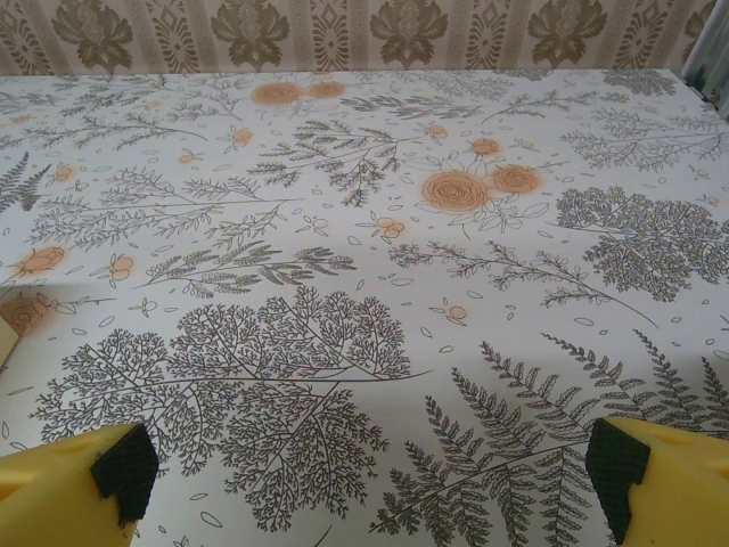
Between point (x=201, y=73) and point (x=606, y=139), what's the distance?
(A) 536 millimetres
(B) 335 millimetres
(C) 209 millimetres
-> (B) 335 millimetres
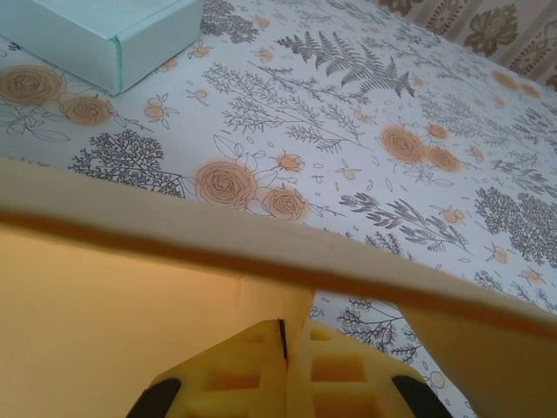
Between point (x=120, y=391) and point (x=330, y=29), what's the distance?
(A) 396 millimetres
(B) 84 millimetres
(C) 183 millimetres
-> (A) 396 millimetres
